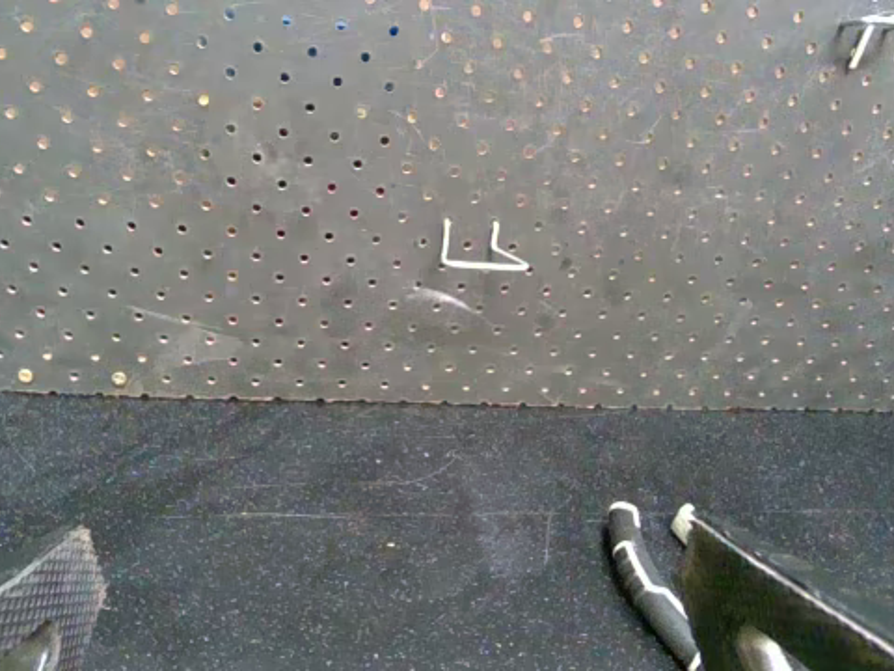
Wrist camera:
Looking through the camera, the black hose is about 10.4 in away.
